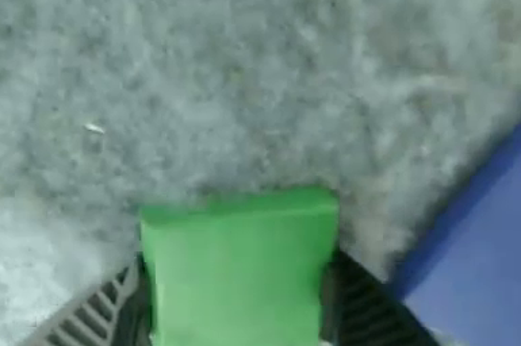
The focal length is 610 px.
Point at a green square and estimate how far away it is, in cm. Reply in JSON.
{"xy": [236, 246], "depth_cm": 11.7}
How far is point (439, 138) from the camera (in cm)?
12.1
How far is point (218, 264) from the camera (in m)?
0.117
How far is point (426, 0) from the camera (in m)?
0.108
